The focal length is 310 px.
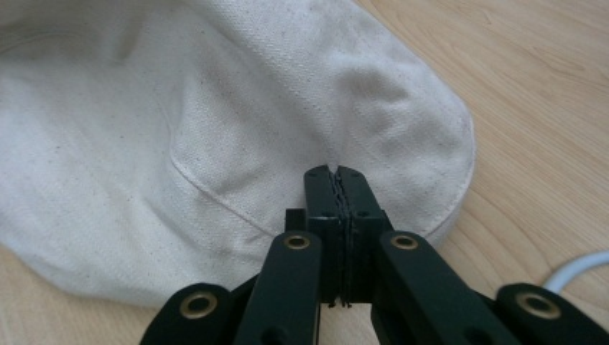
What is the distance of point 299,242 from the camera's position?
0.071 metres

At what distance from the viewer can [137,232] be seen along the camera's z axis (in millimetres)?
113

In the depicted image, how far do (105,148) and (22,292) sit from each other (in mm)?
68

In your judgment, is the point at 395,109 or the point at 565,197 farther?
the point at 565,197

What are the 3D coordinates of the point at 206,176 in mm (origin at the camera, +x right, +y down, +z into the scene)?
(-31, 1, 99)

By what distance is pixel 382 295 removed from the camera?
0.070 m

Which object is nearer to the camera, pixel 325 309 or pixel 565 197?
pixel 325 309

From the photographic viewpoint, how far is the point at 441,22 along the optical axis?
25.1cm

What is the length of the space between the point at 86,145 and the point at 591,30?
36.0 centimetres

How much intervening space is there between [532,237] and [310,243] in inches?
5.28

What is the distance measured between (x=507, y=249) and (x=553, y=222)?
0.031 metres

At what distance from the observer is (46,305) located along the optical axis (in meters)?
0.127

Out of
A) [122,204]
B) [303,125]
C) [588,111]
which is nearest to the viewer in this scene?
[303,125]

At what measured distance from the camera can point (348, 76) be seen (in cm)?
9.7

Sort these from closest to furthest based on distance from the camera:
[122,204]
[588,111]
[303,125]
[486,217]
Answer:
[303,125]
[122,204]
[486,217]
[588,111]

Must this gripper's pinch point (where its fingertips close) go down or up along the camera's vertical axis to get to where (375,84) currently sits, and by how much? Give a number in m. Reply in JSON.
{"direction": "up", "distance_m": 0.035}

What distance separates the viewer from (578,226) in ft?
0.495

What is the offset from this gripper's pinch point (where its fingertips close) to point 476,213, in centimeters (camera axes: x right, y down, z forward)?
(7.7, 1.4, 4.2)

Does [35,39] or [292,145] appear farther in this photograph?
[35,39]

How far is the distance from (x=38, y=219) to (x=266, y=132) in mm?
97

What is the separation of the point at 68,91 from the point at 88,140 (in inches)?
1.46

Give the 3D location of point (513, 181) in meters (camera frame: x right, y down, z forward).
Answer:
(0.112, 0.005, 0.165)

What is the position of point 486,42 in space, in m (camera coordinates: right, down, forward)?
(0.139, -0.099, 0.236)

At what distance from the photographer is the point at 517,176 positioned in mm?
167

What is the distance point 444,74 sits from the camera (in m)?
0.214

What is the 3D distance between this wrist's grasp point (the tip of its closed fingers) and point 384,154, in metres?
0.023

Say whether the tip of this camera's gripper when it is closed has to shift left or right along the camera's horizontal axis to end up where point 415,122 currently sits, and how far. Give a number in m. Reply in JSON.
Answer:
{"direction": "right", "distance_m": 0.028}
